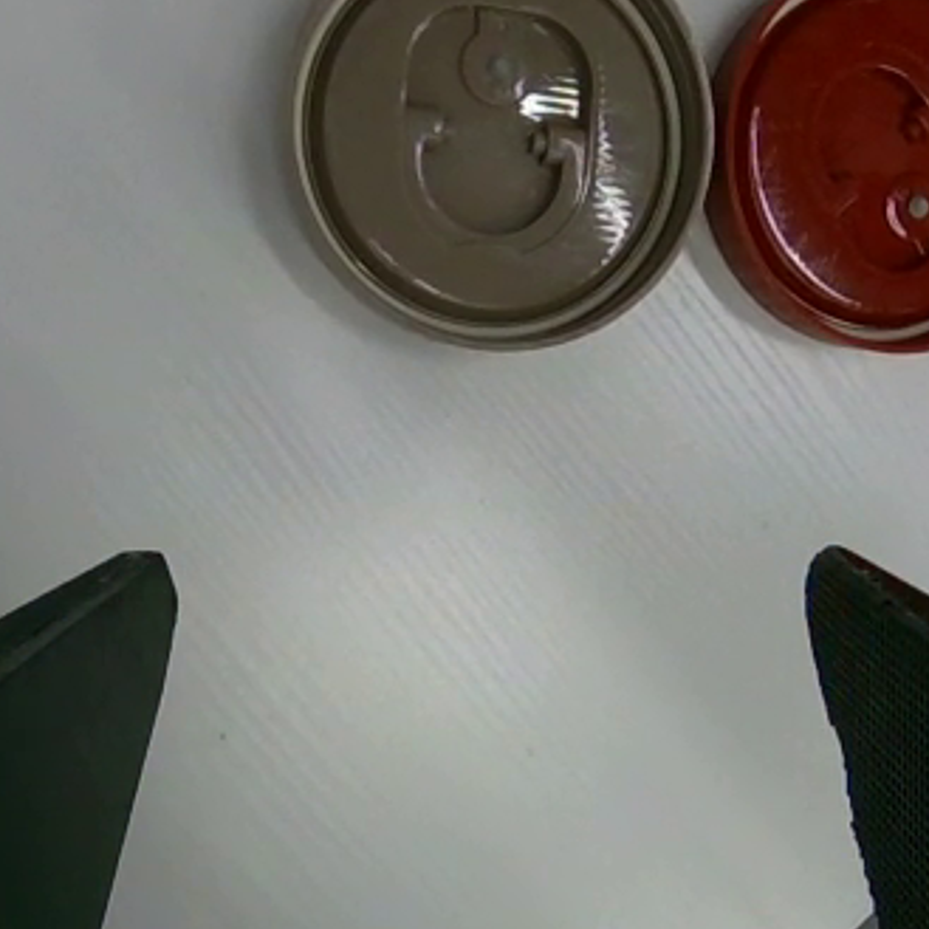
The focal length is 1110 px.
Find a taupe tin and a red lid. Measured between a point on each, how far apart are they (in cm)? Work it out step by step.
Taupe tin: pixel (504, 117), depth ~ 29.8 cm
Red lid: pixel (899, 108), depth ~ 32.6 cm
Offset in the image plane ~ 11.9 cm
Depth offset = 32.6 - 29.8 = 2.8 cm
Total distance = sqrt(offset in the image plane**2 + depth offset**2) = sqrt(11.9**2 + 2.8**2) = 12.2 cm
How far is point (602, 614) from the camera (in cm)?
32.5
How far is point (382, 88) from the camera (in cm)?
28.7
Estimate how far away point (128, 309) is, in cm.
28.5
